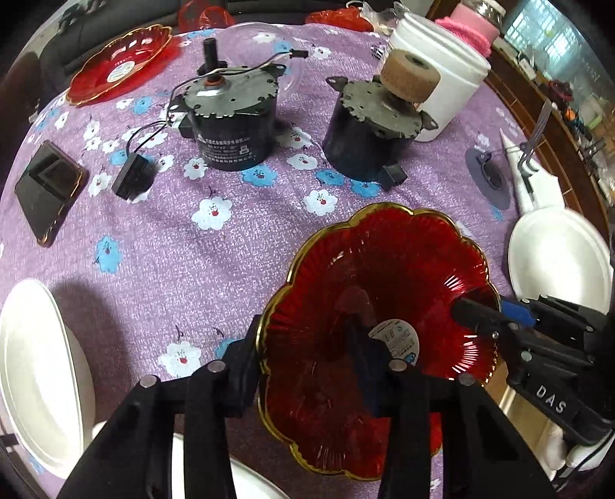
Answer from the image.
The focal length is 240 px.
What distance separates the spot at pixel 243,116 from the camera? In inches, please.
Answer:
About 4.3in from the camera.
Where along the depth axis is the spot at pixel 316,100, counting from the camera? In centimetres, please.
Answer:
The spot at pixel 316,100 sits about 17.8cm away.
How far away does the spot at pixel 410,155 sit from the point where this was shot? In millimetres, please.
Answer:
178mm from the camera.
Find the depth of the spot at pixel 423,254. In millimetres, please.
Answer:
It's 130mm away.
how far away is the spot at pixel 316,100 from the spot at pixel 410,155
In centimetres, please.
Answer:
The distance is about 9.7cm.
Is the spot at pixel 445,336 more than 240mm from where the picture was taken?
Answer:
No.
